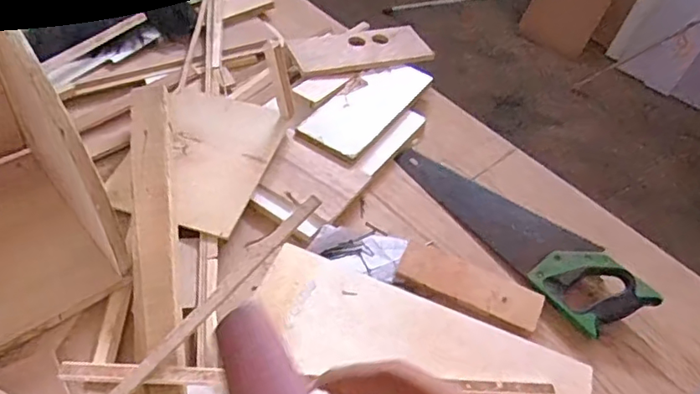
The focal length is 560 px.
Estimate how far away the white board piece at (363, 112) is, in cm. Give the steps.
Opposite edges: (321, 147), (408, 66)
Actual size ≈ 21.7 cm
Size in pixels = sqrt((408 - 321)^2 + (147 - 66)^2) = 119 px
Distance = focal length * actual size / size in pixels = 560 * 21.7 / 119 = 102.1 cm
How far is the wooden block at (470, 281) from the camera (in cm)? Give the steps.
Opposite edges: (401, 260), (540, 315)
Actual size ≈ 21.5 cm
Size in pixels = sqrt((540 - 401)^2 + (315 - 260)^2) = 149 px
Distance = focal length * actual size / size in pixels = 560 * 21.5 / 149 = 80.8 cm
